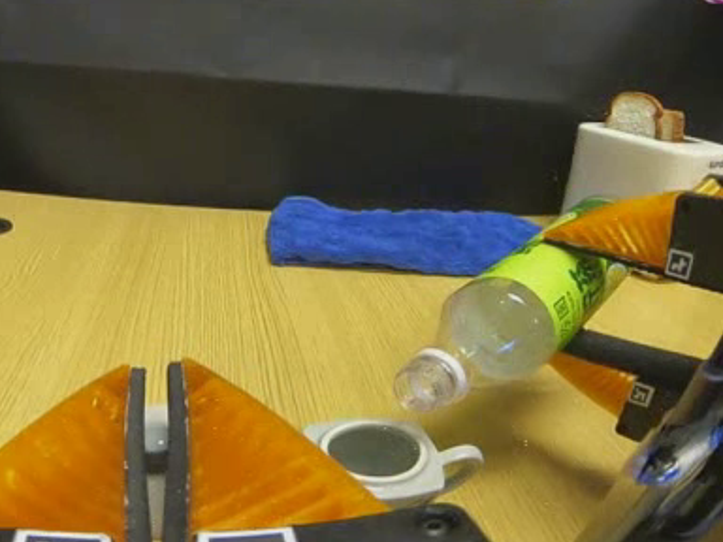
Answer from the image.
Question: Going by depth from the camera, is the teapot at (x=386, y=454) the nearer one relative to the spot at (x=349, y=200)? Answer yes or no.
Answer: Yes.

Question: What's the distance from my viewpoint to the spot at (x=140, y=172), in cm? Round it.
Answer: 68 cm.

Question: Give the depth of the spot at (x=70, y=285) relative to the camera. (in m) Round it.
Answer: 0.45 m.

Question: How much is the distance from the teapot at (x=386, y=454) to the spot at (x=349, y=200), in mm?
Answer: 530 mm.

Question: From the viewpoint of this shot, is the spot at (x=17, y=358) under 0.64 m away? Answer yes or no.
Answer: Yes.

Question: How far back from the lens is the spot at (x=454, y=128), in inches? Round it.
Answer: 28 in.

